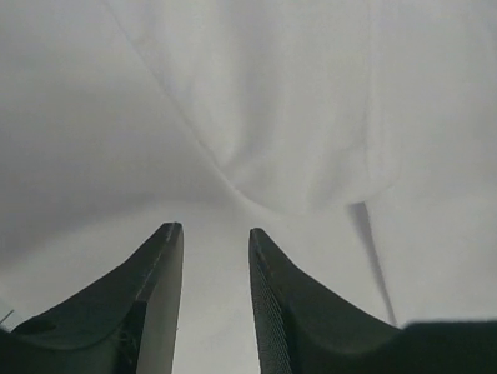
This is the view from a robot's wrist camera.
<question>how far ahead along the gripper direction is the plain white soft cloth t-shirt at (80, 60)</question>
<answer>~44 millimetres.</answer>
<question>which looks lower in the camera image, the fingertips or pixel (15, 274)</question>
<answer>Pixel (15, 274).</answer>
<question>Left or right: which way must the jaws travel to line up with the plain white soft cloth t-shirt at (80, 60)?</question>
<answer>Left.</answer>
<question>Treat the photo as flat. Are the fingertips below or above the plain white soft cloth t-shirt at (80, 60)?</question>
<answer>Below.</answer>
